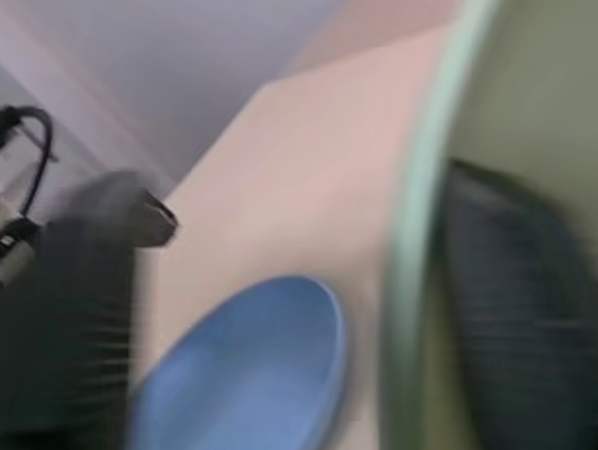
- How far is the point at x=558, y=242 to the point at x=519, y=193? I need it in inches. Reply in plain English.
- The Euclidean distance from the point at x=558, y=242 to the point at x=519, y=193 measures 0.3 inches.
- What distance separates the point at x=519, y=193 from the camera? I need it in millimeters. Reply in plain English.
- The point at x=519, y=193 is at a depth of 85 millimeters.
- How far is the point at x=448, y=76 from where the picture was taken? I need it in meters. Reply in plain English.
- The depth of the point at x=448, y=76 is 0.093 meters.
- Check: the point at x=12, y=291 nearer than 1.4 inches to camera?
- no
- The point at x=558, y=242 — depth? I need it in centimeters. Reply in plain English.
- The point at x=558, y=242 is at a depth of 7.8 centimeters.
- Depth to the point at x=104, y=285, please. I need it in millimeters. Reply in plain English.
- In this image, the depth of the point at x=104, y=285 is roughly 76 millimeters.
